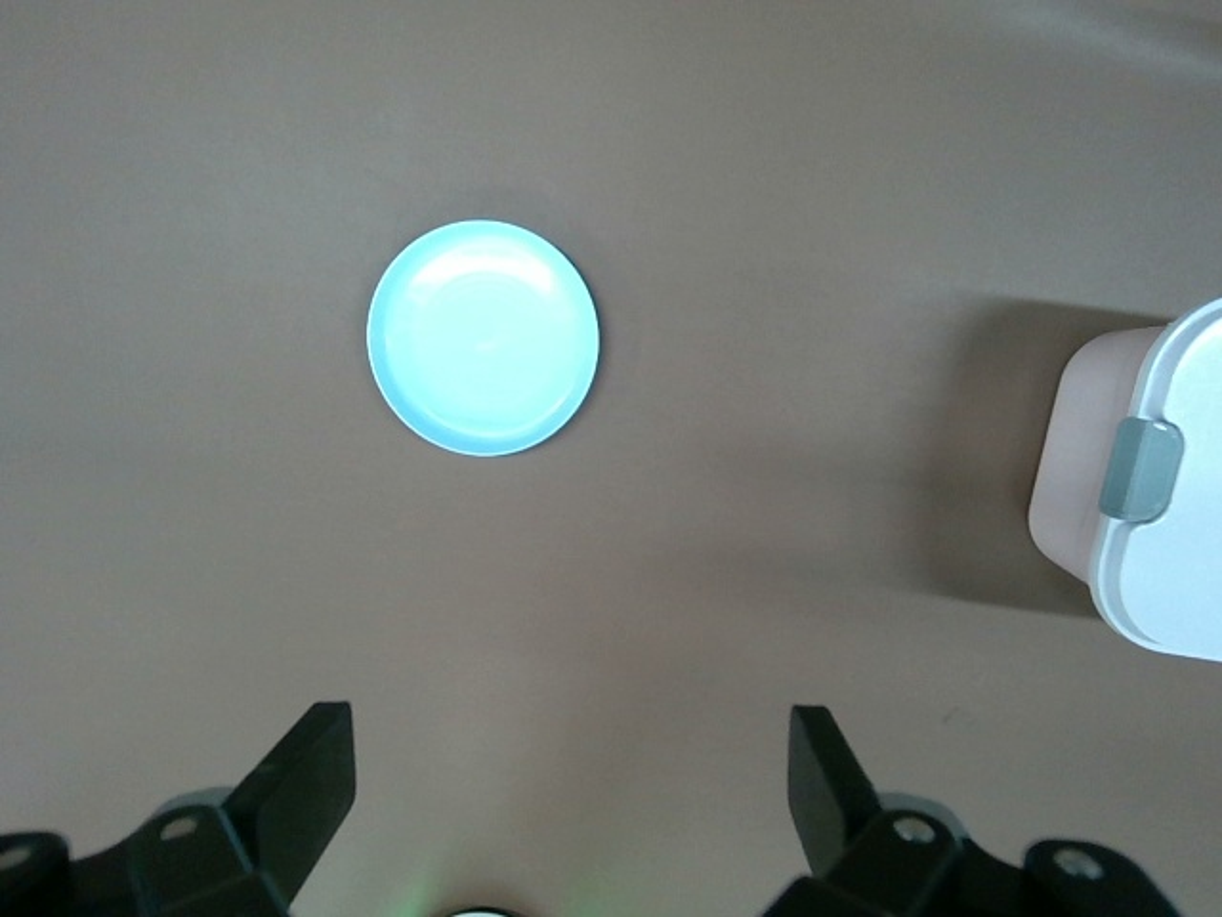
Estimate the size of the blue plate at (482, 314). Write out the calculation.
Real size ≈ 18.4 cm
Edges: (470, 223), (495, 455)
Size in pixels = √((495 - 470)² + (455 - 223)²) = 233 px
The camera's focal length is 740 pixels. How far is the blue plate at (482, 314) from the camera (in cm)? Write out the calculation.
Depth = focal length × real size / size in pixels = 740 × 18.4 / 233 = 58.4 cm
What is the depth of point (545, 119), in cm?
57.6
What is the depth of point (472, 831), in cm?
69.0
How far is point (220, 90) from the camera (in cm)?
57.5
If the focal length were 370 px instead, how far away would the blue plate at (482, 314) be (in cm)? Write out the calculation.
Depth = focal length × real size / size in pixels = 370 × 18.4 / 233 = 29.2 cm
